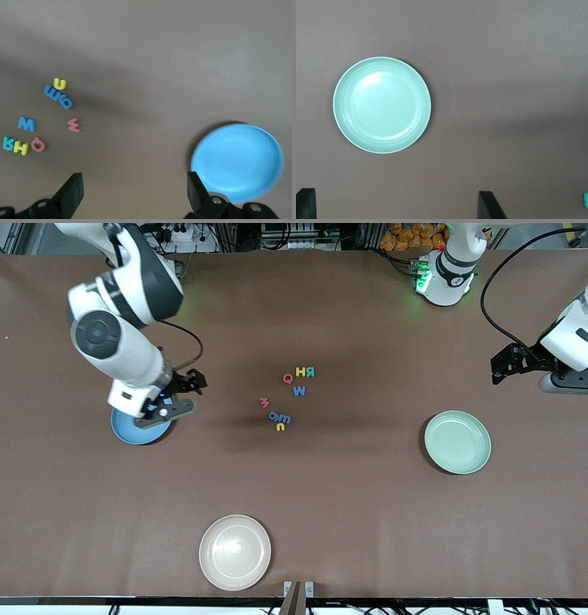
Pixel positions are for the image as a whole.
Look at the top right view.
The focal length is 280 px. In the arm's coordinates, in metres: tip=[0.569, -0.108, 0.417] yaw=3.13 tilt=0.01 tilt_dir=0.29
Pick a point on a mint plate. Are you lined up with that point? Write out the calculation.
Mint plate: pixel (382, 104)
Going straight down, the gripper lands at: (411, 111)
Offset right in the image ≈ -0.062 m
Offset up in the image ≈ 0.016 m
Image right, in the arm's axes = (cos(yaw), sin(yaw)) = (cos(3.13), sin(3.13)) = (-1.000, 0.012)
Image up, in the arm's axes = (-sin(yaw), cos(yaw)) = (-0.012, -1.000)
Move = offset right · image right + offset up · image up = -0.062 · (-1.000, 0.012) + 0.016 · (-0.012, -1.000) = (0.062, -0.017) m
Target = tip + move = (0.569, -0.108) + (0.062, -0.017) = (0.631, -0.125) m
Length of the move = √(0.062² + (-0.017)²) = 0.064 m
Lined up (within 0.02 m)? 0.064 ≥ 0.02, so no
